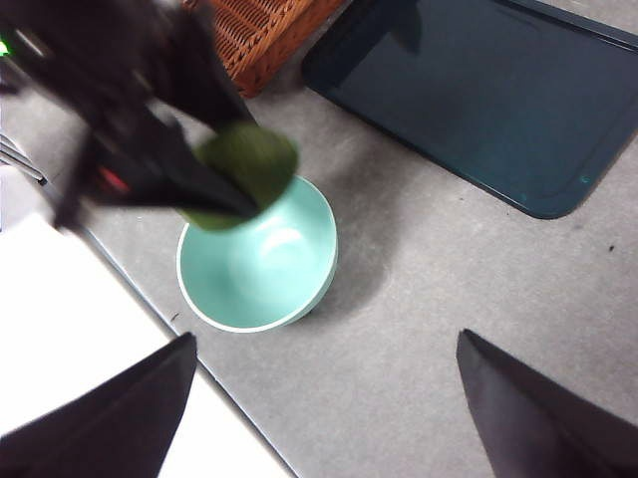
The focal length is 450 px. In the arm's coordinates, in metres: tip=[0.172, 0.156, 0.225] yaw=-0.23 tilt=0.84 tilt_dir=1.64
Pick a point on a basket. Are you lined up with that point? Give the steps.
Basket: at (251, 52)
Going straight down, the gripper lands at: (420, 403)
Error right in the image ≈ -0.105 m
Error up in the image ≈ 0.262 m
Image right, in the arm's axes = (cos(yaw), sin(yaw)) = (cos(-0.23), sin(-0.23)) = (0.974, -0.228)
Image up, in the arm's axes = (-sin(yaw), cos(yaw)) = (0.228, 0.974)
Move = error right · image right + error up · image up = -0.105 · (0.974, -0.228) + 0.262 · (0.228, 0.974) = (-0.043, 0.279) m
New position = tip + move = (0.172, 0.156) + (-0.043, 0.279) = (0.129, 0.435) m
Length of the move = √((-0.043)² + 0.279²) = 0.282 m
Lined up (within 0.02 m)? 0.282 ≥ 0.02, so no
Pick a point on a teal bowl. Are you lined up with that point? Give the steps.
Teal bowl: at (251, 278)
Going straight down, the gripper lands at: (420, 403)
Error right in the image ≈ -0.124 m
Error up in the image ≈ 0.093 m
Image right, in the arm's axes = (cos(yaw), sin(yaw)) = (cos(-0.23), sin(-0.23)) = (0.974, -0.228)
Image up, in the arm's axes = (-sin(yaw), cos(yaw)) = (0.228, 0.974)
Move = error right · image right + error up · image up = -0.124 · (0.974, -0.228) + 0.093 · (0.228, 0.974) = (-0.100, 0.119) m
New position = tip + move = (0.172, 0.156) + (-0.100, 0.119) = (0.072, 0.275) m
Length of the move = √((-0.100)² + 0.119²) = 0.155 m
Lined up (within 0.02 m)? 0.155 ≥ 0.02, so no
